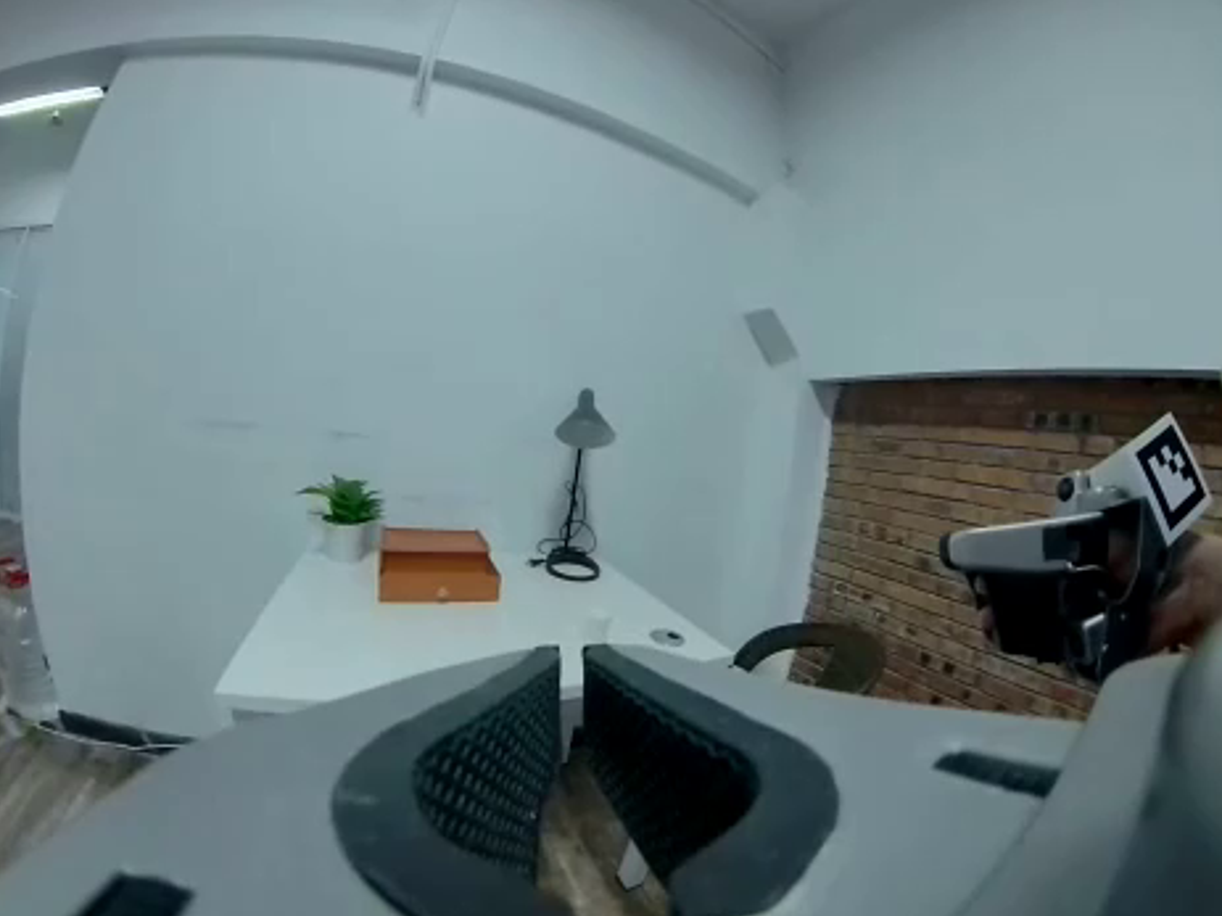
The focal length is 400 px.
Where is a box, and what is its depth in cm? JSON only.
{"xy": [450, 558], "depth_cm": 87.2}
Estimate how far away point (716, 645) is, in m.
0.694
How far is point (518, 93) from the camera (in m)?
0.989
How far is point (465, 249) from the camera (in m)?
1.008
